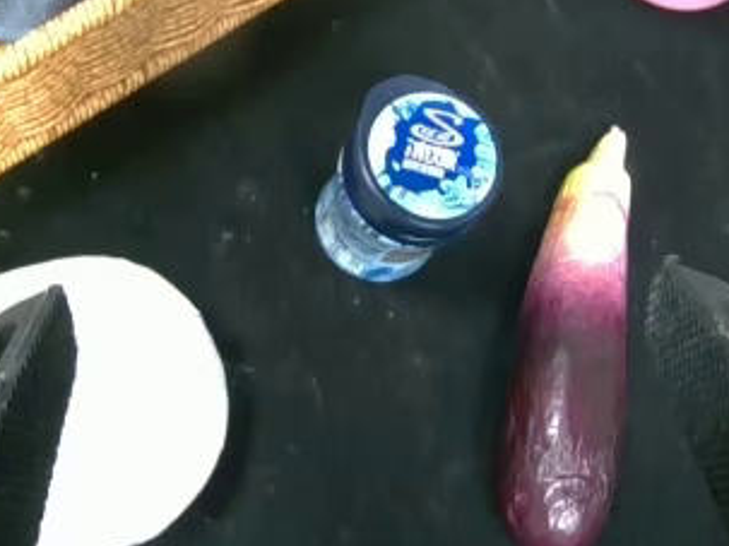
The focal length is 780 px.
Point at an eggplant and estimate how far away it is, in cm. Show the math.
Position in the image: (566, 364)
Endpoints: (521, 337), (626, 350)
Span in pixels = sqrt((626 - 521)**2 + (350 - 337)**2) = 106 px
Physical span ~ 3.6 cm
Distance = focal length * physical span / span in pixels = 780 * 3.6 / 106 = 26.5 cm
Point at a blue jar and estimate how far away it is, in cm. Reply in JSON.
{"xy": [410, 174], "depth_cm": 22.6}
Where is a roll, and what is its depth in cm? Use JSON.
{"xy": [109, 402], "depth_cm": 26.6}
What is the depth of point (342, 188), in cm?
24.8
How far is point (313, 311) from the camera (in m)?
0.299
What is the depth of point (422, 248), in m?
0.258
